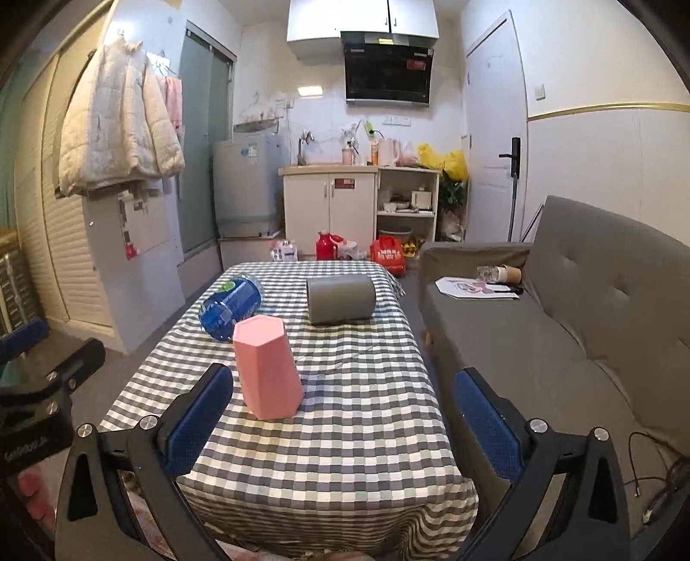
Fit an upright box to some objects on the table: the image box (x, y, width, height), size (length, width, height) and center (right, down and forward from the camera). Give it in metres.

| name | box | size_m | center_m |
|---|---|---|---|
| pink hexagonal vase | [233, 315, 71, 105] | [0.056, 0.050, 0.093] | [-0.076, 0.091, 0.237] |

